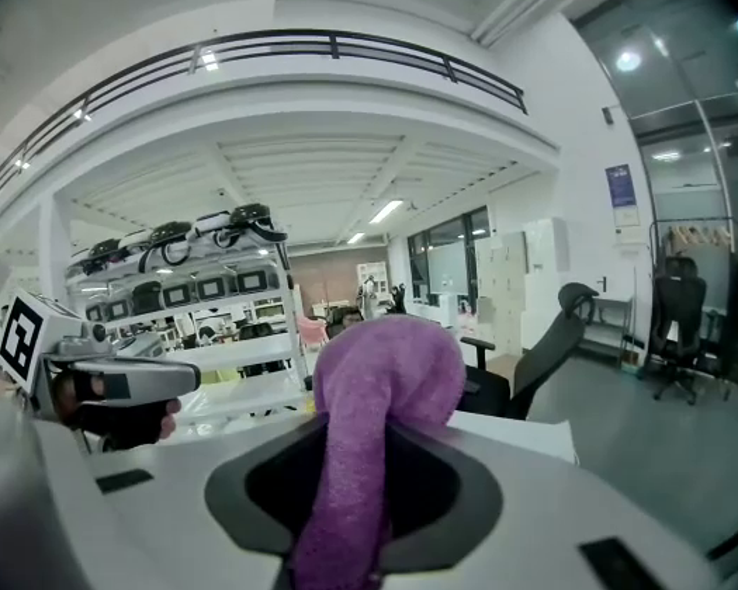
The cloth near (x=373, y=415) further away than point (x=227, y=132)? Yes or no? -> No.
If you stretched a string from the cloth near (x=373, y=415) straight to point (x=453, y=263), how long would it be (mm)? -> 5176 mm.
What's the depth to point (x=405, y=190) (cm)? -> 351.8 cm.
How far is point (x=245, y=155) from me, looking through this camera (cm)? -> 179.8 cm.
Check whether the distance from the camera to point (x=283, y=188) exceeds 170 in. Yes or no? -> No.
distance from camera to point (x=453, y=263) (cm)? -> 480.3 cm.
